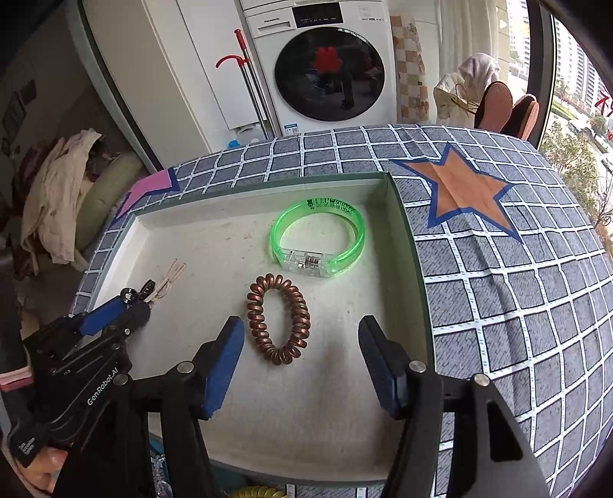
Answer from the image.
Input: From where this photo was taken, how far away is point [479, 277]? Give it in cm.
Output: 14.4 cm
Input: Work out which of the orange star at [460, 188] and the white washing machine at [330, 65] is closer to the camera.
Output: the orange star
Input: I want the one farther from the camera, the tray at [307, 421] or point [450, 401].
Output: the tray at [307, 421]
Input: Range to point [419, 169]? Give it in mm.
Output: 222 mm
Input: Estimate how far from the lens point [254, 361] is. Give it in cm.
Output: 14.7 cm
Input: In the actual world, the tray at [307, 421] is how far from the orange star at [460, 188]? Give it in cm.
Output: 25.0 cm
